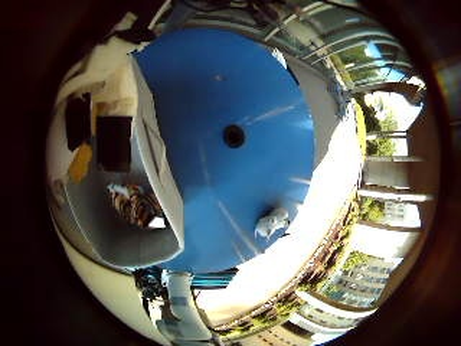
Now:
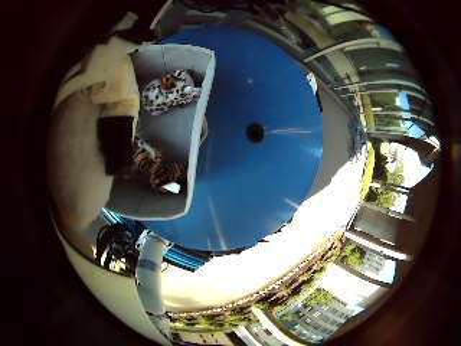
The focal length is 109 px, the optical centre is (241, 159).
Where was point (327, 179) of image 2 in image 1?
[325, 147]
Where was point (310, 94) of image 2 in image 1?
[282, 70]
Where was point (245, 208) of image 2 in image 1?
[251, 212]
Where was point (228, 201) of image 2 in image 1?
[230, 212]
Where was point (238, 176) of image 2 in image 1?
[231, 184]
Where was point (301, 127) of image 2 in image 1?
[283, 106]
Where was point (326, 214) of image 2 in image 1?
[334, 180]
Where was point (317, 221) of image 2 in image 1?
[328, 190]
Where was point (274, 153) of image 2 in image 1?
[262, 144]
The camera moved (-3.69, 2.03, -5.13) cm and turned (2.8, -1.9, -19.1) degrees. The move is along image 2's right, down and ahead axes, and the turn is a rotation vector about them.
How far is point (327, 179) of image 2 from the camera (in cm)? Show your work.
Same point in image 1: (325, 147)
Lens distortion: too large to triangulate
Depth ≈ 233.5 cm
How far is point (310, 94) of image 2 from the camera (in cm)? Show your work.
Same point in image 1: (282, 70)
Lens distortion: too large to triangulate
Depth ≈ 50.4 cm
